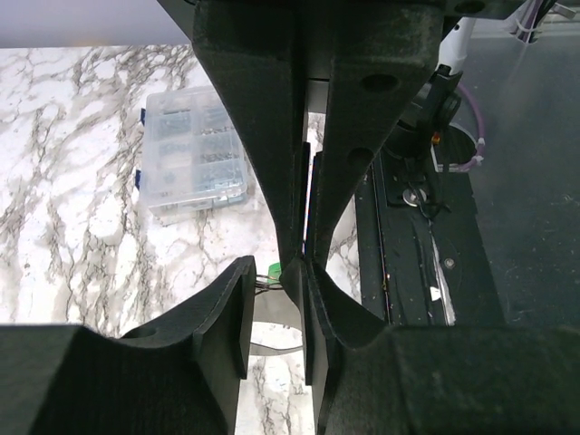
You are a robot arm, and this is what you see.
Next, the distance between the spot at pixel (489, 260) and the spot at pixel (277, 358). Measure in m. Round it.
0.28 metres
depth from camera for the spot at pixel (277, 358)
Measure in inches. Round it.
15 inches
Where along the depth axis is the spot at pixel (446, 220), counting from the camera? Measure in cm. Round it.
45 centimetres
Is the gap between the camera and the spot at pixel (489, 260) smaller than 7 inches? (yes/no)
no
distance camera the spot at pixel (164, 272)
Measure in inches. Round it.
17 inches
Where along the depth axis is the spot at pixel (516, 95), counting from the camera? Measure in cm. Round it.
57 centimetres
